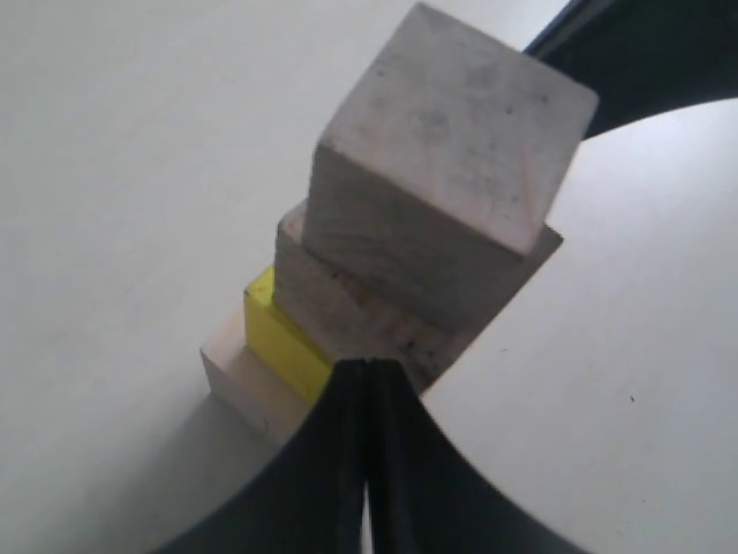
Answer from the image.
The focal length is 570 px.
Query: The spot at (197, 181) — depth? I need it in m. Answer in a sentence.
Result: The estimated depth of the spot at (197, 181) from the camera is 0.341 m.
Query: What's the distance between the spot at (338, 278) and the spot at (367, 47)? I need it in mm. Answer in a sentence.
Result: The actual distance between the spot at (338, 278) and the spot at (367, 47) is close to 325 mm.
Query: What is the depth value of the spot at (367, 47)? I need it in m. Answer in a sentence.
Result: The spot at (367, 47) sits 0.414 m from the camera.
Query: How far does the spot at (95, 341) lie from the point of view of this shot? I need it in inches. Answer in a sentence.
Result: In camera coordinates, the spot at (95, 341) has a depth of 11.5 in.
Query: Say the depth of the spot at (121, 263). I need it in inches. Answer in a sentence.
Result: The z-distance from the camera to the spot at (121, 263) is 12.2 in.
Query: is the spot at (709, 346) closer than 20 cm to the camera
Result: no
